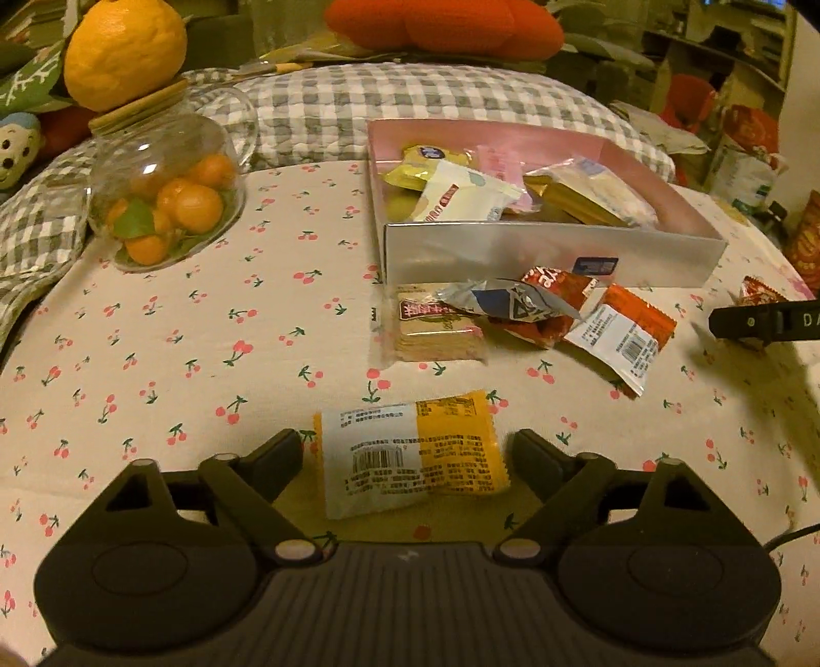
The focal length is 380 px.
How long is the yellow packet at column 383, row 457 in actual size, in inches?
2.9
